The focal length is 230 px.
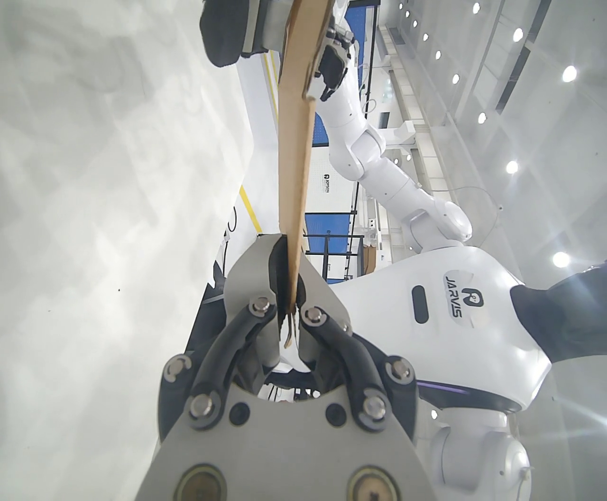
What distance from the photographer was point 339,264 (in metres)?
3.979

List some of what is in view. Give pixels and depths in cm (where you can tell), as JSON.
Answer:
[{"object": "table many round lights", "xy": [568, 73]}, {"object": "white ceiling", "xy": [527, 119], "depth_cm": 297.3}]

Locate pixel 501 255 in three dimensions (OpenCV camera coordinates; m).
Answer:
(3.543, 0.006, 3.609)

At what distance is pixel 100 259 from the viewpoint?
0.230m

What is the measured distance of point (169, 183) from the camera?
0.331 m

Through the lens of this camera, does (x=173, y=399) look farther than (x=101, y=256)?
No

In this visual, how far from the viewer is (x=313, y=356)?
0.286 ft

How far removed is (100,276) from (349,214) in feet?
12.543

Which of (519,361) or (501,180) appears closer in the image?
(519,361)

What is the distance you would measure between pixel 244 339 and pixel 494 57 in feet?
18.624

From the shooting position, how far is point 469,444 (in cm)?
31.5

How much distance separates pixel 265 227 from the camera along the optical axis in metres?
2.645

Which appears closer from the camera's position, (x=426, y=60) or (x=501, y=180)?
(x=501, y=180)

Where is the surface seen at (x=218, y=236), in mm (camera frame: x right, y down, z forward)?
(-155, -40, 491)

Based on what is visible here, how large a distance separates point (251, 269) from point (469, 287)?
1.336 feet

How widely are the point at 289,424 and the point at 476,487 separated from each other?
1.377 feet

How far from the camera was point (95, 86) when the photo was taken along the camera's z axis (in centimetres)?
20.8

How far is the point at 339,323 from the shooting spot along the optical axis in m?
0.087
